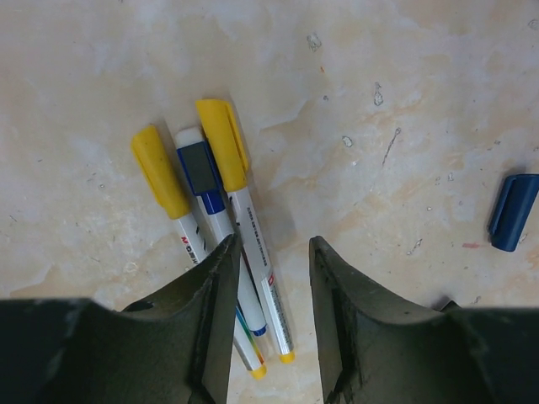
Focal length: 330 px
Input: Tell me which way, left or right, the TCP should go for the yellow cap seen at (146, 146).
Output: Should be left.
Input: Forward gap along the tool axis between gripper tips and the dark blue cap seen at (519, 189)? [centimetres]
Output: The dark blue cap seen at (519, 189) is 3.0 centimetres ahead.
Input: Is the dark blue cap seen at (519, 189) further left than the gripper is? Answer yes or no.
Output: No
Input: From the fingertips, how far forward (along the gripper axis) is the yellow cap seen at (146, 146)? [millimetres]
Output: 27 millimetres.
